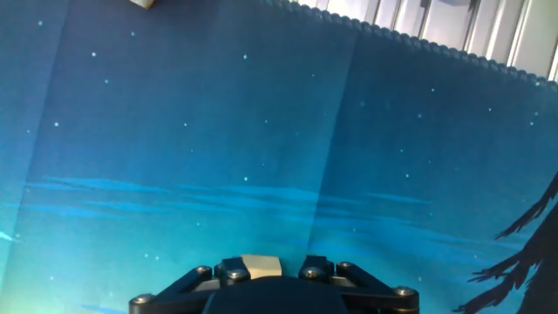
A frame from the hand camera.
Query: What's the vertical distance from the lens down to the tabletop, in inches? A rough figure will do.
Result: Approx. 12 in.
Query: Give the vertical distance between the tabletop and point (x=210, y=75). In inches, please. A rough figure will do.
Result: Approx. 0 in.
